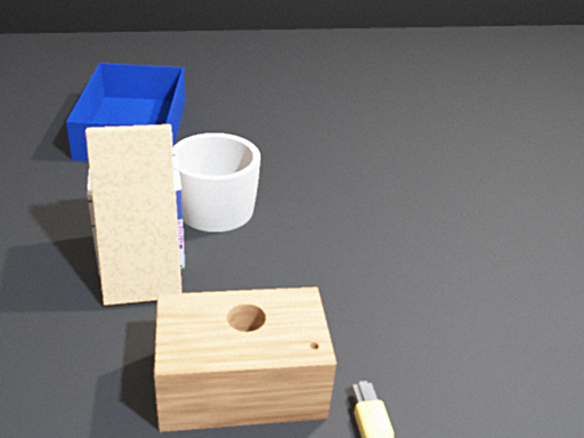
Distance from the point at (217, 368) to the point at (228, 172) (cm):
24.4
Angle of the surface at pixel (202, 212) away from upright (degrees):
6
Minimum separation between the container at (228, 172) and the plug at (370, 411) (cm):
18.0
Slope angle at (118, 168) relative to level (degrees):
71
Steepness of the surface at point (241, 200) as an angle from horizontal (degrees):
86
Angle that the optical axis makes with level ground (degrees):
36
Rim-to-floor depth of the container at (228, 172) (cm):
5.0
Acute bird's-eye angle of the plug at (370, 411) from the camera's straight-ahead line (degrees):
13
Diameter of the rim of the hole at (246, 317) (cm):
2.3
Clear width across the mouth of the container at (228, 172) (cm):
6.2
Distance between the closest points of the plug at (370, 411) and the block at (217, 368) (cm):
1.6
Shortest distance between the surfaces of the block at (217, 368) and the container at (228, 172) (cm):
11.9
